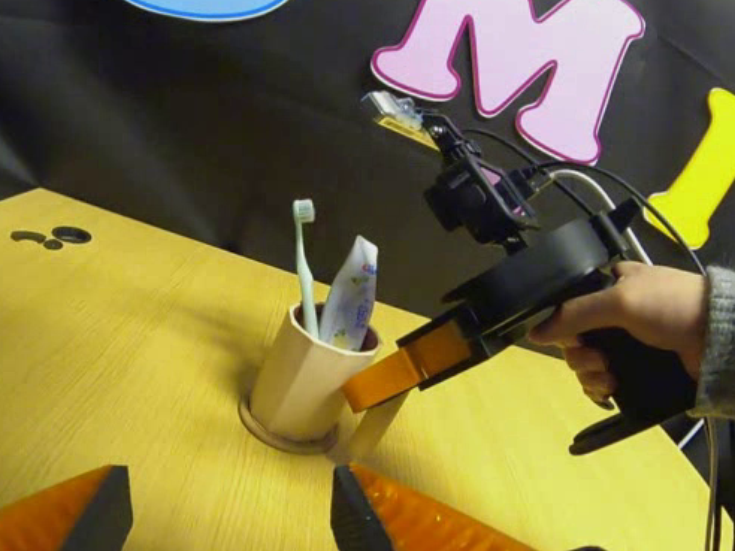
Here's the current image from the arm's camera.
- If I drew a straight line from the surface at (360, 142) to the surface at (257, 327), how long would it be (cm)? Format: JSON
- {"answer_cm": 30.5}
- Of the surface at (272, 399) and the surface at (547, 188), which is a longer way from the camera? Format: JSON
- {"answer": "surface at (547, 188)"}
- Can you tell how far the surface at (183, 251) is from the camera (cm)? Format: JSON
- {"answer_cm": 64.8}
